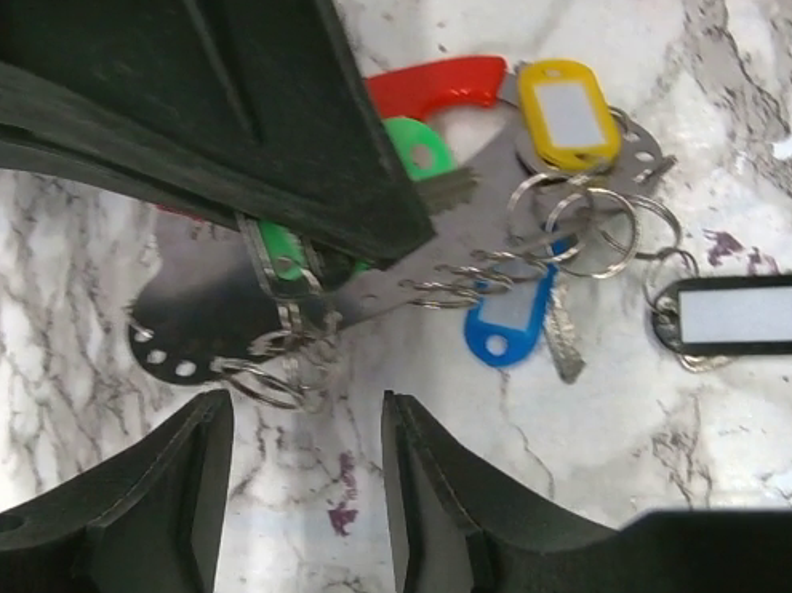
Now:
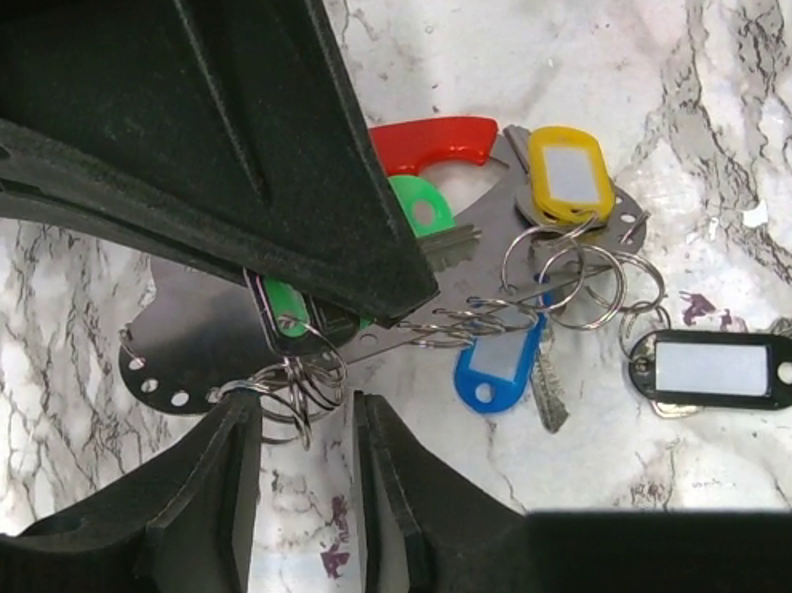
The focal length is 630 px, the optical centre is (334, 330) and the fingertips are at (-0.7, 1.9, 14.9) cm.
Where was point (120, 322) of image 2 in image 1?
[120, 279]
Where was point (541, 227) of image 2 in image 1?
[545, 175]
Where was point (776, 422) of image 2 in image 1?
out of view
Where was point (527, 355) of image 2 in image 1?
[539, 304]
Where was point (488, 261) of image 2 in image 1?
[492, 212]
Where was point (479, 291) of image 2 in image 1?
[483, 244]
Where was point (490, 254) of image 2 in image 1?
[494, 205]
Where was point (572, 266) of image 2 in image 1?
[583, 212]
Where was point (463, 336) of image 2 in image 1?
[469, 295]
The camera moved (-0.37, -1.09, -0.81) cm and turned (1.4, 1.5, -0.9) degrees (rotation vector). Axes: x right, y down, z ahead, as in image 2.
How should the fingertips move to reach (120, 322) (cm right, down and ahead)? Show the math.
Same point in image 1: (120, 279)
Lens distortion: small
Corrected for the turn = (120, 279) rotated by (-1.4, -1.5, 0.9) degrees = (103, 291)
Shift in y = 291 - 322 = -31 px
Pixels from centre = 291 - 330 = -39 px
Depth = (focal length · move down - pixels from centre · move ahead) / shift = (630 · (-1.09) - (-39) · (-0.81)) / (-31) = (-686.7 - 31.59) / (-31) = -718.29 / (-31) = 23.2 cm
Right of the camera = (x - centre x) · depth / focal length = (120 - 334) · 23.2 / 630 = -7.9 cm
Down from the camera = (y - centre y) · depth / focal length = (322 - 330) · 23.2 / 630 = -0.3 cm
From the fingertips = (right, down, depth) - fingertips = (-7.9, -0.3, 23.2) - (-0.7, 1.9, 14.9) = (-7.2, -2.2, 8.3) cm
Between the fingers? no
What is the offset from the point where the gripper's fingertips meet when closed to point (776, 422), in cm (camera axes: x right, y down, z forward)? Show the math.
Same point in image 1: out of view, so can't triangulate
Estimated depth ≈ 17.8 cm
Right of the camera ≈ 12.7 cm
Down from the camera ≈ 2.6 cm
From the fingertips = (right, down, depth) - fingertips = (12.7, 2.6, 17.8) - (-0.7, 1.9, 14.9) = (13.4, 0.7, 2.9) cm
Between the fingers? no
